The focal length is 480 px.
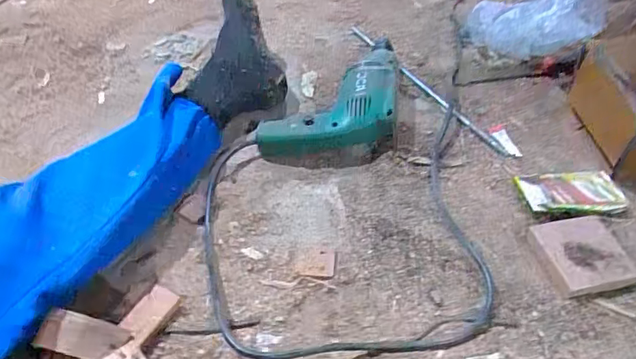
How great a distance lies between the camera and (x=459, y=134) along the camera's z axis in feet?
2.13

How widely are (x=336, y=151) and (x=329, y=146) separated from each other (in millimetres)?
10

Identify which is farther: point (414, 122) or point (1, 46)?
point (1, 46)

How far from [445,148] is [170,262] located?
36.9 centimetres

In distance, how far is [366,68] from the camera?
0.67 m

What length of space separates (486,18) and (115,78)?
2.099ft

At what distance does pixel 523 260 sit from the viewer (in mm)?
497

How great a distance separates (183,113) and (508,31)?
1.603 feet

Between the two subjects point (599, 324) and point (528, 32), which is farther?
point (528, 32)

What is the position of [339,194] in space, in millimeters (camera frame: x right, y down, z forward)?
(26, 19, 592)

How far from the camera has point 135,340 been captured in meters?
0.45

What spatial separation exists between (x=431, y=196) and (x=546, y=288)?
16.0 cm

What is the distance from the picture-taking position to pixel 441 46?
29.95 inches

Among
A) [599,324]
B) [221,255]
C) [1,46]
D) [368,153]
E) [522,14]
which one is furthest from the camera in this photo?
[1,46]

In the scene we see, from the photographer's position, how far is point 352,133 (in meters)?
0.63

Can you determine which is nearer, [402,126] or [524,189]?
[524,189]

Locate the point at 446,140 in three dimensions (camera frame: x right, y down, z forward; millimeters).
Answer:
(170, -51, 639)

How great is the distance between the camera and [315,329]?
462 millimetres

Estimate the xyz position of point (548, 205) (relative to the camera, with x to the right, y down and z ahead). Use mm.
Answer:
(253, 28, 529)

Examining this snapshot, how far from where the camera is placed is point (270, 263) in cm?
52.1

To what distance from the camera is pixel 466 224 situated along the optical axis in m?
0.54

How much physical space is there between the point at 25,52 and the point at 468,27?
94.6 centimetres

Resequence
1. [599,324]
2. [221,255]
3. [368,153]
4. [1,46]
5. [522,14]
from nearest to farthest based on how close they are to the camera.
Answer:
1. [599,324]
2. [221,255]
3. [368,153]
4. [522,14]
5. [1,46]
